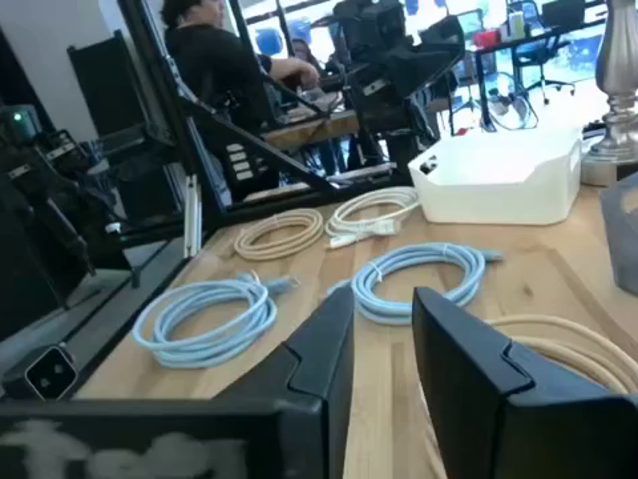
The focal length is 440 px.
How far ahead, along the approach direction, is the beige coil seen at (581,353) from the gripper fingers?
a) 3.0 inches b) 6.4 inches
b
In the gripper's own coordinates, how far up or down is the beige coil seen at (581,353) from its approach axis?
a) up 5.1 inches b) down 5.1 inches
b
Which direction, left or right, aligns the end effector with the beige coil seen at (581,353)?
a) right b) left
a
